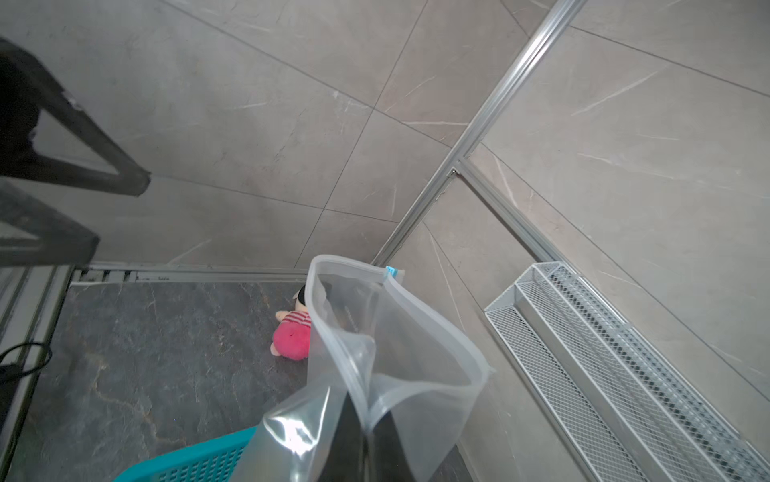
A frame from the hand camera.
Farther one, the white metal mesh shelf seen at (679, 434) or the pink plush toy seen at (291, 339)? The pink plush toy is further.
